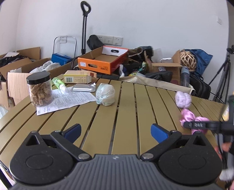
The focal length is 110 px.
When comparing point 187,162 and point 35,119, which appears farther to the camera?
point 35,119

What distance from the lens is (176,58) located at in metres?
0.716

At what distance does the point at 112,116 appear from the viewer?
0.995 feet

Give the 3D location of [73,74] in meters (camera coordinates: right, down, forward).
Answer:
(-0.187, -0.100, 0.443)

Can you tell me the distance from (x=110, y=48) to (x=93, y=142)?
0.786 m

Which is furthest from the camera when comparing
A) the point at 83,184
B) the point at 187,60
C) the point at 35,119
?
the point at 187,60

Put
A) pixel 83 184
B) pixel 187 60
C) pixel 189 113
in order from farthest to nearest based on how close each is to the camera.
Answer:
pixel 187 60
pixel 189 113
pixel 83 184

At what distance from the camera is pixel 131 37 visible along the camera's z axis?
931 mm

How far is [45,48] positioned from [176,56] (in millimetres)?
1380

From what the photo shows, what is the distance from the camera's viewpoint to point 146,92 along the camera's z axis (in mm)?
476

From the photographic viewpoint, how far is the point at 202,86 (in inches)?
20.42

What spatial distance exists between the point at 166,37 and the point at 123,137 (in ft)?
3.436

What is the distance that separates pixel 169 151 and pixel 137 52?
0.947 meters

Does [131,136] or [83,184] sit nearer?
[83,184]

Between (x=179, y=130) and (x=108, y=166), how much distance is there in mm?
297

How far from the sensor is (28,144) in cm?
6.2

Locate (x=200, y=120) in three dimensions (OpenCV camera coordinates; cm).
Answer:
(23.9, 6.6, 23.7)

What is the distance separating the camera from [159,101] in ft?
1.365

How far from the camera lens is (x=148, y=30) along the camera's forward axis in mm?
872

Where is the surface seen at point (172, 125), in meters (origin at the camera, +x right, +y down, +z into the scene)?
(0.169, 0.083, 0.293)

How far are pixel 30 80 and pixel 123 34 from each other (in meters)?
0.932

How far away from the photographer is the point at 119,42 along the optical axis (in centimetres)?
96.4

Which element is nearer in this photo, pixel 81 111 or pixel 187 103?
pixel 81 111
